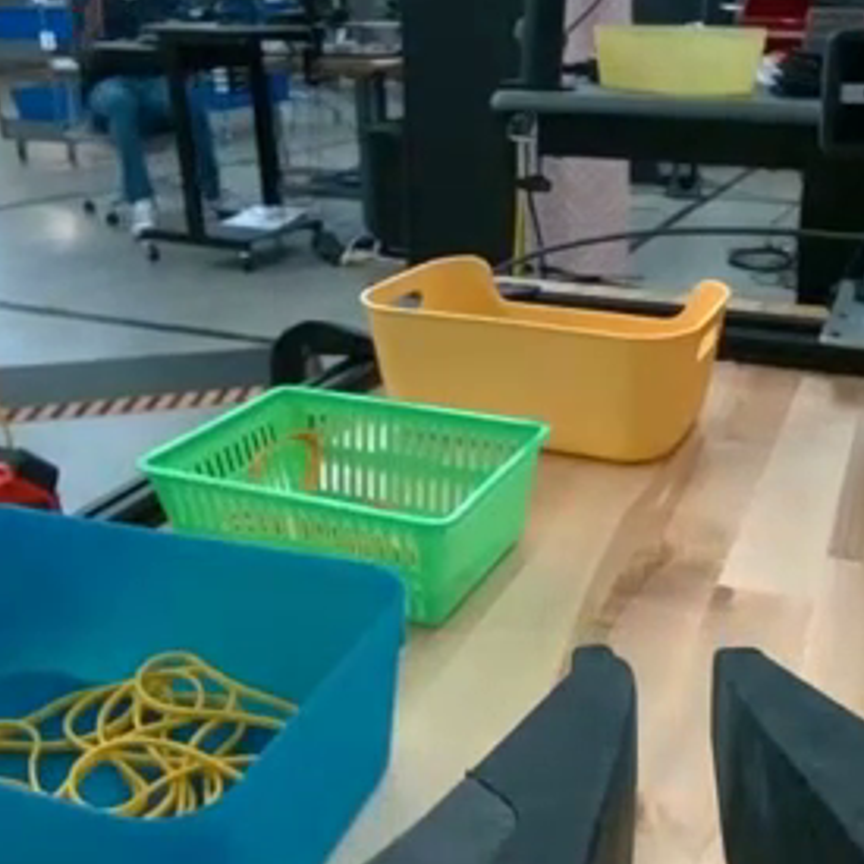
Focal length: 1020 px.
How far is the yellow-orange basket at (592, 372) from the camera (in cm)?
57.8
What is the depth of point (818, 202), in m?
1.063
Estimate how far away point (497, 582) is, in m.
0.458
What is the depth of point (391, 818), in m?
0.326
